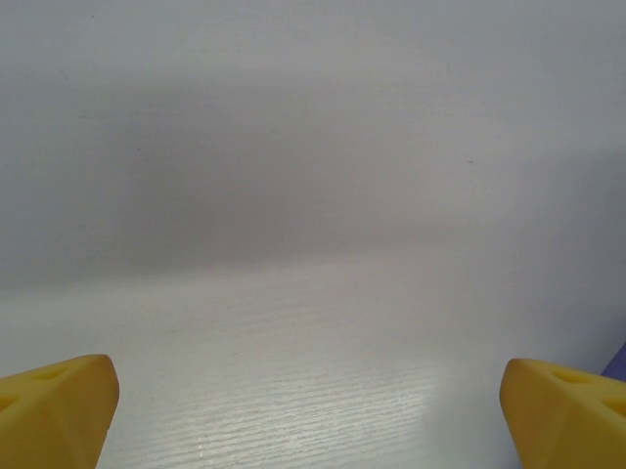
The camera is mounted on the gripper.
What is the distance between the camera and point (293, 298)? A rough figure will do. Say it as you would aloud.
Answer: Nineteen centimetres
Where along the depth axis is point (407, 199), counting from the camera? A rough figure will do. Say it as you would aloud.
Answer: Twenty-one centimetres
Which is at a greater distance from the camera, point (212, 282) or point (436, 104)?
Answer: Point (436, 104)
What distance is point (64, 24) from the camera at? A rough figure will do. Say it as you would aloud.
Answer: Sixteen centimetres
What's the as-the-crow-flies distance from point (358, 214) to point (436, 104)? A rough figure will do. Say it as you would aloud.
Answer: Eight centimetres
How far is point (358, 214) from where the picture was taken? A rough figure will do. Say it as you would aloud.
Answer: Twenty centimetres
Can you tell how far point (410, 319) is from the camera? A rough figure will do. Say it as you would aloud.
Answer: Twenty centimetres
Distance from point (407, 199) to point (410, 319)? A rough figure will do. Say it as you would aloud.
Answer: Six centimetres
